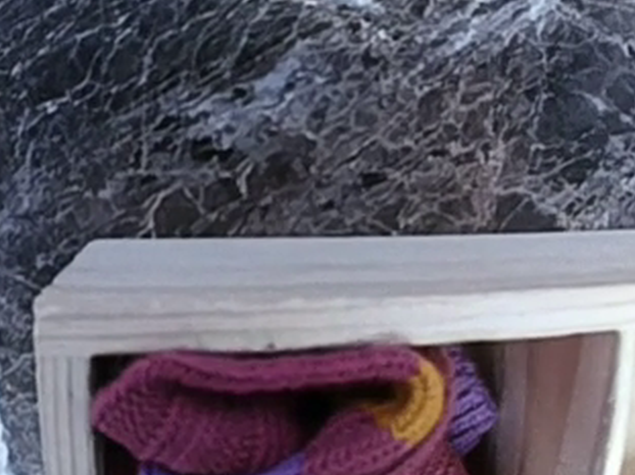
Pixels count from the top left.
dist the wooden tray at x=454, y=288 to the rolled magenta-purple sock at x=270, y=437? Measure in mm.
30 millimeters.

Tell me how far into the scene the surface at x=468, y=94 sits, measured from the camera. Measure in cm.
13.9 centimeters.

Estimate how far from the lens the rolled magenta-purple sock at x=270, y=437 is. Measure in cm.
8.7 centimeters.

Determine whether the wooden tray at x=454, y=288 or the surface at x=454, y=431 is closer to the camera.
The wooden tray at x=454, y=288.

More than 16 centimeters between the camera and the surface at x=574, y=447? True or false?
False.

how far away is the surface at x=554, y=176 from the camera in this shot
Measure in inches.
5.7 inches.

